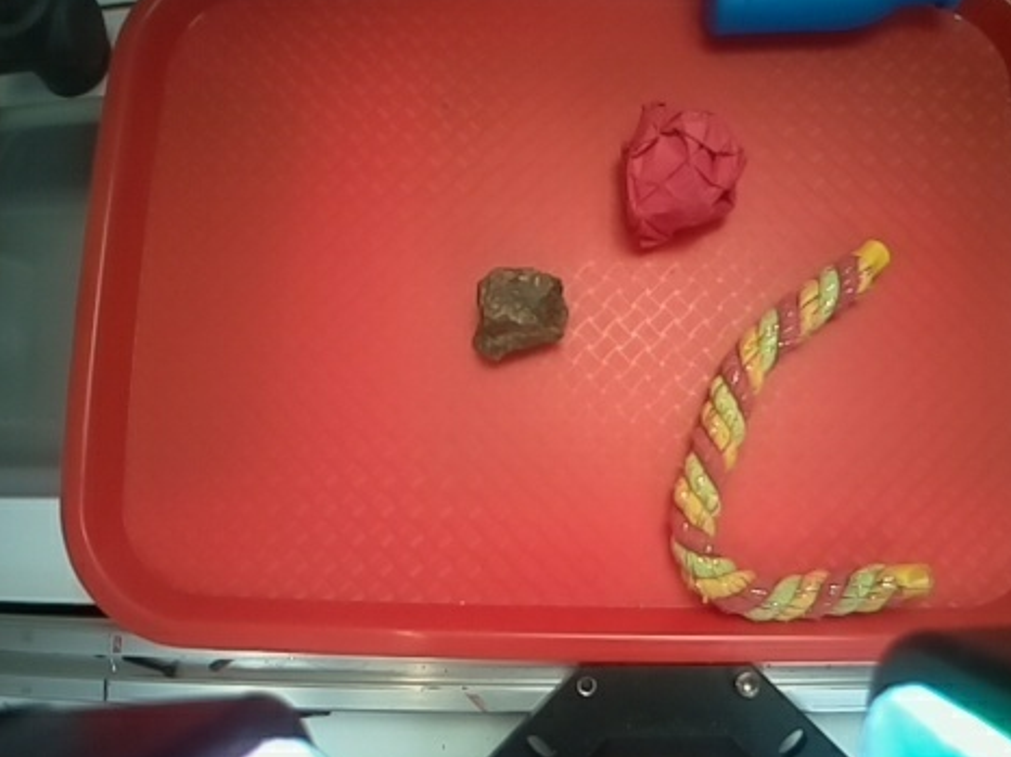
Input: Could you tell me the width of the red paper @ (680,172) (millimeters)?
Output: 44 millimeters
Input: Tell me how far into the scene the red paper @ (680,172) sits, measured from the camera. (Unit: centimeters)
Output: 26.0 centimeters
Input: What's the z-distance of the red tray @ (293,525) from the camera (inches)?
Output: 11.2 inches
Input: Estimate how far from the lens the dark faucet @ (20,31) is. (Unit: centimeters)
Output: 26.6 centimeters
